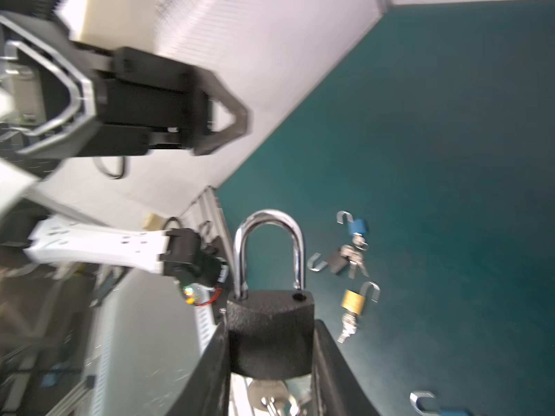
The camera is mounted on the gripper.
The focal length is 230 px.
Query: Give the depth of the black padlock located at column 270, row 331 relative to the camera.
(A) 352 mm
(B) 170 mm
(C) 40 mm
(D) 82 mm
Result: D
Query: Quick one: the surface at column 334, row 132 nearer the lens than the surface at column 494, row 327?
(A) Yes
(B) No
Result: B
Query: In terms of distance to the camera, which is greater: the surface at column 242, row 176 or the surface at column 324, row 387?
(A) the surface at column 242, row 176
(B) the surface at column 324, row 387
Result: A
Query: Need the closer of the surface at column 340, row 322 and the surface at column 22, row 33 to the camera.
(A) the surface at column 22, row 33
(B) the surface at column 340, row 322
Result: A
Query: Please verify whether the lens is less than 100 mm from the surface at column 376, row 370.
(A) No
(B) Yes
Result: A
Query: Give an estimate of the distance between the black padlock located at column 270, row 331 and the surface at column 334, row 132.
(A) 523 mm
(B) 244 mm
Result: A
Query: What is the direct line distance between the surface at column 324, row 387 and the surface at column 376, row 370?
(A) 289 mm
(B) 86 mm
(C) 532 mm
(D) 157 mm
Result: A
